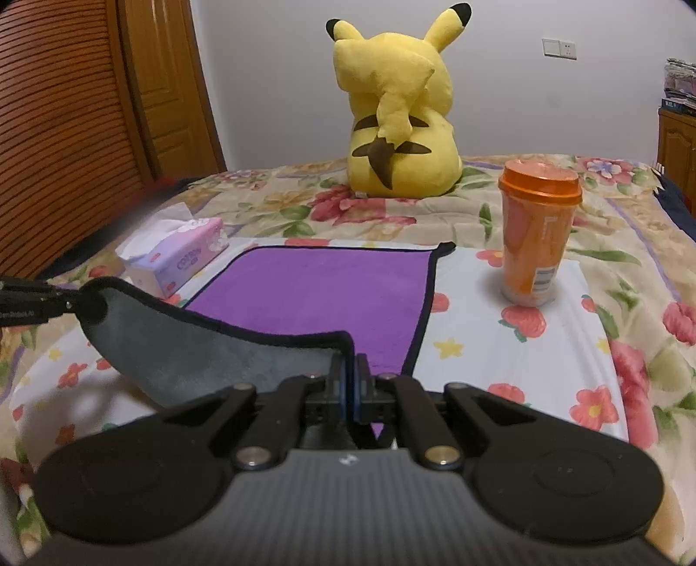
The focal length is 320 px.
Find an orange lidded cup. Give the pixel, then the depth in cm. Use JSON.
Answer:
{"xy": [537, 231], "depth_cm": 24.6}

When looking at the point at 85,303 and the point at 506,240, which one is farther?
the point at 506,240

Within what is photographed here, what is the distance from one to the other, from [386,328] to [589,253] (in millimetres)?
336

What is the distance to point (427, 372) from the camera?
25.4 cm

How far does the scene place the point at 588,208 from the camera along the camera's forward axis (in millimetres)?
498

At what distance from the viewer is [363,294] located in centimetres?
34.9

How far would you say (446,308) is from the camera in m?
0.317

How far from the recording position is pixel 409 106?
52.0 cm

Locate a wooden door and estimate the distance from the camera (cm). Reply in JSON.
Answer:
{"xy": [165, 87], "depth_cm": 132.6}

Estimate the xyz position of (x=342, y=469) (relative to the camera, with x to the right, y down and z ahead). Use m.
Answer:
(-0.001, 0.034, 0.053)

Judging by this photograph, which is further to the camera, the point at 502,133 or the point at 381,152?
the point at 502,133

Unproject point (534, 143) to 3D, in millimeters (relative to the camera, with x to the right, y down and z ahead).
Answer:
(904, -702, 1283)

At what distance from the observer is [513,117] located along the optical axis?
125.1cm

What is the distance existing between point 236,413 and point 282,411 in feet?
0.040

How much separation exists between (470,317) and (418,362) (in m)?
0.078

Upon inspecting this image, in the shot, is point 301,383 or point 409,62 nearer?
point 301,383

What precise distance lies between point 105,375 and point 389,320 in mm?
334

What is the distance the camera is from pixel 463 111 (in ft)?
4.346

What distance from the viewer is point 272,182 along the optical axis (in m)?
0.887
